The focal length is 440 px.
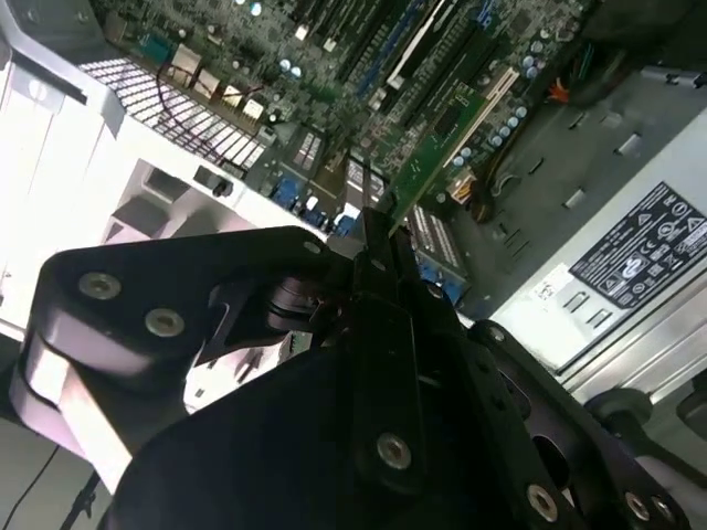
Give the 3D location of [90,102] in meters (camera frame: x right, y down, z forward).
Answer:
(-0.132, -0.080, 0.218)

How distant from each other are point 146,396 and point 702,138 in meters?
0.257

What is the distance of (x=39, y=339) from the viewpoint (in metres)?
0.072

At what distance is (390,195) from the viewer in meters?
0.170

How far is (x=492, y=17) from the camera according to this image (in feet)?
1.021

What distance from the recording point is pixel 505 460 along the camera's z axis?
0.071m

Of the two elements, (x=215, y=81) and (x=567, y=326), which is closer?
(x=567, y=326)

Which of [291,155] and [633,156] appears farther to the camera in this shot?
[291,155]

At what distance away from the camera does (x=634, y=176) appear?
219mm

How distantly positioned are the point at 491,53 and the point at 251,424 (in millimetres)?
334

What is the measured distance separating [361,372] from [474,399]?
2.4cm

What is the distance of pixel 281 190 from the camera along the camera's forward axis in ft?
0.824

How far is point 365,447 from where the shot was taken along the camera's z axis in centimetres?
6.4

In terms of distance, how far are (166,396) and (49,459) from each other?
179.1cm

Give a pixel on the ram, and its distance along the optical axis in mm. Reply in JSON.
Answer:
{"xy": [442, 144], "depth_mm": 160}

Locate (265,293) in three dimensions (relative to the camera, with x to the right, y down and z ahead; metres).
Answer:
(-0.022, 0.008, 0.110)

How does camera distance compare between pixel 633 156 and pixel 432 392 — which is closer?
pixel 432 392

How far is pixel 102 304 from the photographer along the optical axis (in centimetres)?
7.2
